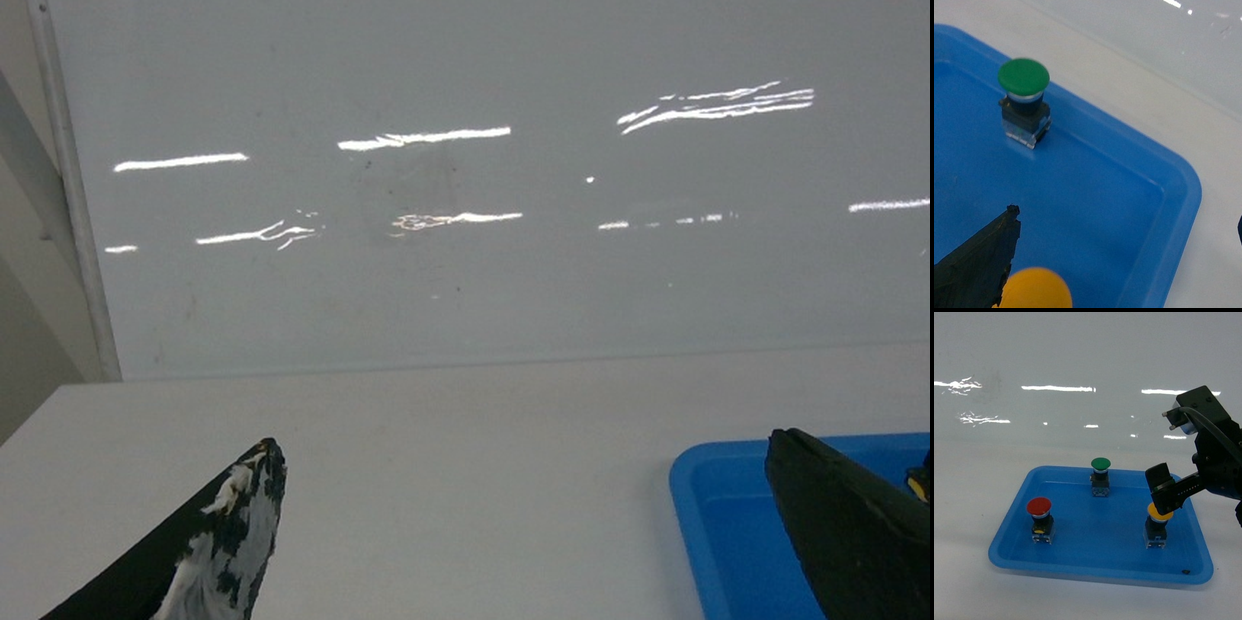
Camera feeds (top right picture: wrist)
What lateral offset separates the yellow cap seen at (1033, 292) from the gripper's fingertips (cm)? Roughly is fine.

4 centimetres left

